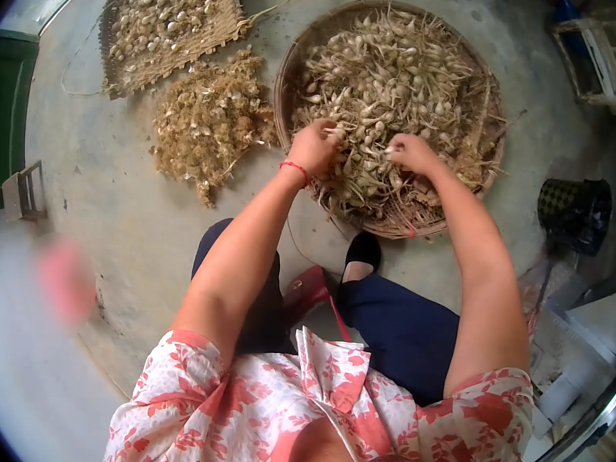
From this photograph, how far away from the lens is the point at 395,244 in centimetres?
61.7

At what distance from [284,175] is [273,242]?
93mm

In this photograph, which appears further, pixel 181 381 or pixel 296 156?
pixel 296 156

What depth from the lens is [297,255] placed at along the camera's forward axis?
0.611 m

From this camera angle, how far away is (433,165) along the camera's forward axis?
0.375 meters

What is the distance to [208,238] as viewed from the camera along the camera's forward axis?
1.232ft

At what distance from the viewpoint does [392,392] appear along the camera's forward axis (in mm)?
208

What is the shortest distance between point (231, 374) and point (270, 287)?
22.7 cm

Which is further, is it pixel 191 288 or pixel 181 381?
pixel 191 288

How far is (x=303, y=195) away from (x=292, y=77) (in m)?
0.287

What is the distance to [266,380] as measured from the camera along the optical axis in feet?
0.723

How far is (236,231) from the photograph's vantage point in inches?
11.84

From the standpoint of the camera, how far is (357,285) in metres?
0.545

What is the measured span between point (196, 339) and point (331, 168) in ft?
1.232

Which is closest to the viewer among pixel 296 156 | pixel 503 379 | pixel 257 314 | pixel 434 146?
pixel 503 379

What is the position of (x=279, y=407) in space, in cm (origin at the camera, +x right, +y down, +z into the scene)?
(-2.7, 16.0, 18.0)

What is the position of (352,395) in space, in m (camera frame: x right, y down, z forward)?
(0.043, 0.165, 0.204)

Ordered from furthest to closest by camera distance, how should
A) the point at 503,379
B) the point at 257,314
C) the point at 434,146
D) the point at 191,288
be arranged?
the point at 434,146
the point at 257,314
the point at 191,288
the point at 503,379

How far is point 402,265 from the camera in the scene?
2.092 ft

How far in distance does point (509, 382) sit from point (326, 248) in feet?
1.657

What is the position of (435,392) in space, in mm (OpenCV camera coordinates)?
(133, 172, 191)

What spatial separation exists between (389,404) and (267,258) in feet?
0.759

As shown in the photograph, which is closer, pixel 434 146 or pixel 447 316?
pixel 447 316
